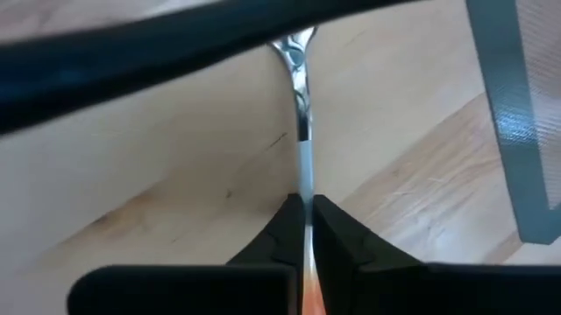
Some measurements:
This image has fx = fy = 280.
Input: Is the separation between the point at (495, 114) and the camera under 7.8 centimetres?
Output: no
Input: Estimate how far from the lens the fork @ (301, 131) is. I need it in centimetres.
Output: About 10.6 centimetres.
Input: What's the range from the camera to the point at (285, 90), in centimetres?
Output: Around 10.0 centimetres.
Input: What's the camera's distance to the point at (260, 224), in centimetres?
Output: Its depth is about 11.0 centimetres.
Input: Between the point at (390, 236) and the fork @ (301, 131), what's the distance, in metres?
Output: It's about 0.072 metres.
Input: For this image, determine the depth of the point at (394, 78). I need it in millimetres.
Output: Roughly 114 millimetres from the viewpoint.
